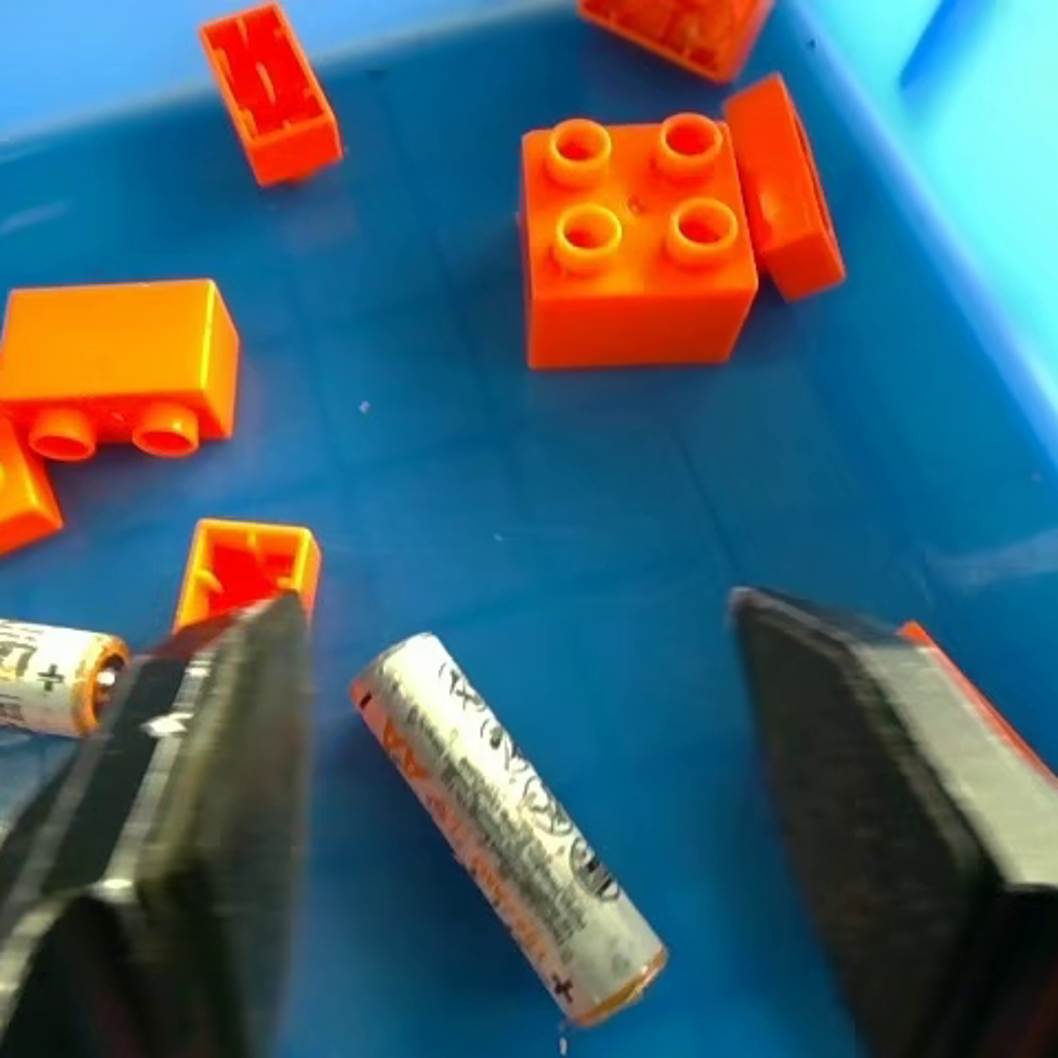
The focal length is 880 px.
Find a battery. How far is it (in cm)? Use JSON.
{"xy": [596, 953], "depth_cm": 9.6}
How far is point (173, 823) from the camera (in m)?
0.062
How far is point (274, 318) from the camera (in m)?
0.143
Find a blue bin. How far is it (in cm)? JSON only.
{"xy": [567, 523], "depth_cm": 12.7}
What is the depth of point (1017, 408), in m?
0.122
